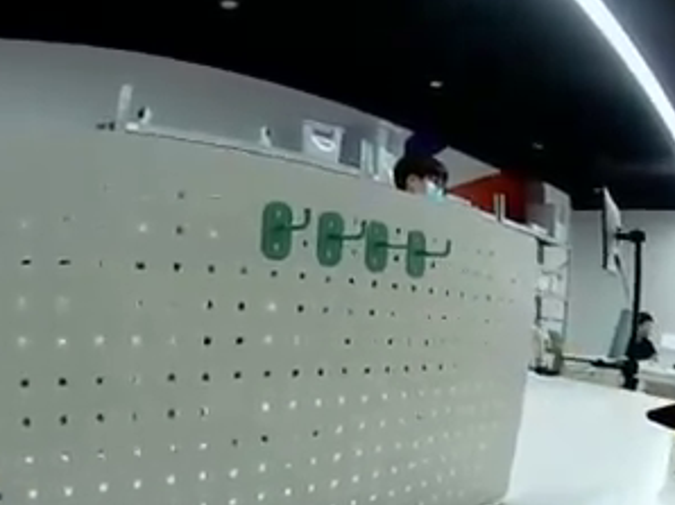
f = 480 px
Need to know the nearer one: the white pegboard at (x=171, y=404) or pixel (x=159, y=116).
Answer: The white pegboard at (x=171, y=404).
what is distance of pixel (x=229, y=399) to the camera
Use mm.
Answer: Approximately 337 mm.
the depth at pixel (x=177, y=275)? Use mm.
Answer: Approximately 318 mm.
Along the viewing direction, how far away is pixel (x=107, y=139)? Use mm.
Answer: Approximately 291 mm.
